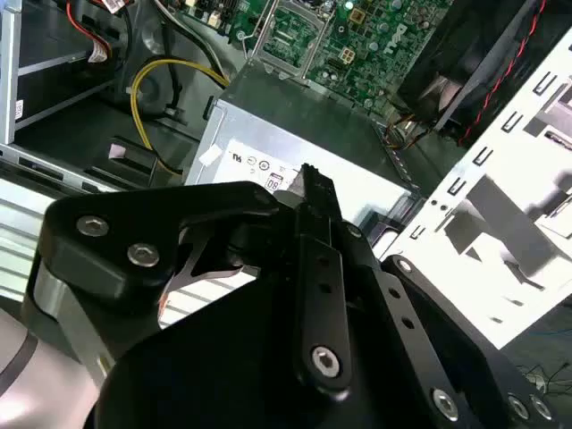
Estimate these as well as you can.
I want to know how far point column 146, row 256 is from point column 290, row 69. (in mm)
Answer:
285 mm
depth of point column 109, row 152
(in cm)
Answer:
22.2 cm
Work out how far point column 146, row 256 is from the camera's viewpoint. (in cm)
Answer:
7.6 cm
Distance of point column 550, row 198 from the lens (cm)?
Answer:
39.5 cm
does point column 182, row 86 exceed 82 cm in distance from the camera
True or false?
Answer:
false
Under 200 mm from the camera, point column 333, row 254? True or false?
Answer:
true
